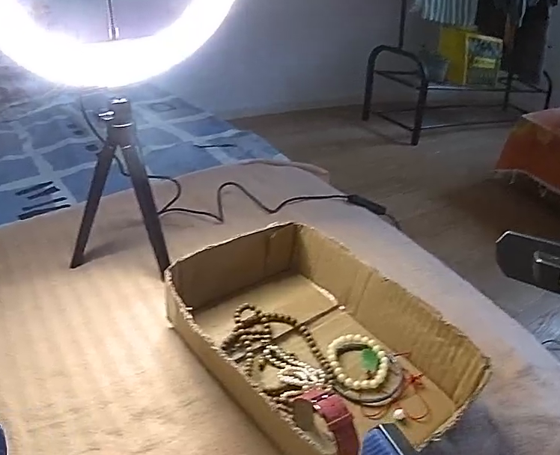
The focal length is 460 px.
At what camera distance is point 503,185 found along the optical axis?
1689 mm

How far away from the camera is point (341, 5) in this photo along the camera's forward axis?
2.040 metres

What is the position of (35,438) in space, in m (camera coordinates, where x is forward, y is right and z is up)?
(0.297, -0.189, -0.165)

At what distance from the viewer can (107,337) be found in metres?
0.407

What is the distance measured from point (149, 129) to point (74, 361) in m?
0.675

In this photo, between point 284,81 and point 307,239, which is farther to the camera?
point 284,81

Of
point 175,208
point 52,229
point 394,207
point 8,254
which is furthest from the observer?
point 394,207

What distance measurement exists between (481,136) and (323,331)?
2130 millimetres

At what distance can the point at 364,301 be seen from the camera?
1.461 feet

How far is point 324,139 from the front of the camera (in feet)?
6.123

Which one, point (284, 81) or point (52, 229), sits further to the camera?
point (284, 81)

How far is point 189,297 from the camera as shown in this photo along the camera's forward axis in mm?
435

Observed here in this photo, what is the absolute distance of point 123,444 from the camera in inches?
12.24

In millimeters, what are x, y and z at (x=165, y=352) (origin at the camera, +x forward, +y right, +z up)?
(401, -103, -113)

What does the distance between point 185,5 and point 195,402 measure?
36.7 centimetres

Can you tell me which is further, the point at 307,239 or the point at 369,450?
the point at 307,239

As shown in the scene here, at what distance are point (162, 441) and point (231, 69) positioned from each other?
1.793 m

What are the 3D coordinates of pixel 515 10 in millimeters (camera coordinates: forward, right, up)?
(1884, 1207, 1090)

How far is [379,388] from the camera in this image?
0.379m

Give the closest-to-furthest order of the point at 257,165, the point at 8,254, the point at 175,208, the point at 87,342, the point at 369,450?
the point at 369,450
the point at 87,342
the point at 8,254
the point at 175,208
the point at 257,165

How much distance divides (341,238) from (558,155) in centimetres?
130.9

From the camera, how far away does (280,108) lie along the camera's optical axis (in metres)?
2.127

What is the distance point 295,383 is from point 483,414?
182 millimetres
